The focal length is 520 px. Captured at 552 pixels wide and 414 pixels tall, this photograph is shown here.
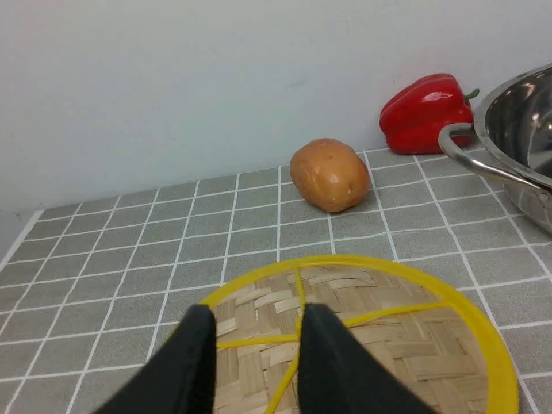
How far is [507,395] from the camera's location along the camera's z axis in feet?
0.89

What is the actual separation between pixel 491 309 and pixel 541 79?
0.765 ft

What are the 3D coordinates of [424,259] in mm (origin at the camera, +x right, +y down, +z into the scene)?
(111, 39, 395)

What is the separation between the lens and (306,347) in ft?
0.34

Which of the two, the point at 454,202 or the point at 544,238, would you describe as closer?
the point at 544,238

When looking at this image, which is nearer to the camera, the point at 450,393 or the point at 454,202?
the point at 450,393

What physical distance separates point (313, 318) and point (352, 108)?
45.5cm

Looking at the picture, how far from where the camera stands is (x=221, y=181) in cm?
55.9

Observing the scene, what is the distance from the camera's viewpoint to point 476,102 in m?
0.54

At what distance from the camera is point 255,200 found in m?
0.51

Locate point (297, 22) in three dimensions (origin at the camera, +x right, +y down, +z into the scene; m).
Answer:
(0.020, -0.172, 0.491)

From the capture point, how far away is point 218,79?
20.37 inches

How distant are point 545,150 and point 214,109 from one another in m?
0.31

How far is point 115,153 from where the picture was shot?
22.09 inches

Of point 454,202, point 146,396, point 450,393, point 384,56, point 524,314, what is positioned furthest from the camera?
point 384,56

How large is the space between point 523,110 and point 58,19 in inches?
16.83

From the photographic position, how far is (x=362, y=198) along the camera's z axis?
0.45 metres

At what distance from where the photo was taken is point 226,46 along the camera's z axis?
19.69 inches

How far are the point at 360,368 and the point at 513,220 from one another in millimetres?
368

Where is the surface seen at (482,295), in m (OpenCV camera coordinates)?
(0.137, 0.060, 0.356)

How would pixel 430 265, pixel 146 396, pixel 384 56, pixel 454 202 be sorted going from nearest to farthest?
pixel 146 396 < pixel 430 265 < pixel 454 202 < pixel 384 56

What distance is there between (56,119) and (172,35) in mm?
156

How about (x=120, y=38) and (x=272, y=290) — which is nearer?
(x=272, y=290)
